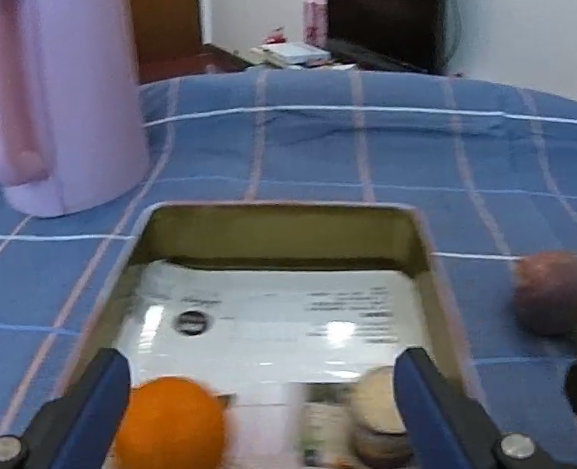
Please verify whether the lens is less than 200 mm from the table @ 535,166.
Nope
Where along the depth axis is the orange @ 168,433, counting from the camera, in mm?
144
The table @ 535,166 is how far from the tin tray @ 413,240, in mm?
225
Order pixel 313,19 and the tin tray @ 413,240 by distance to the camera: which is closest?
tin tray @ 413,240
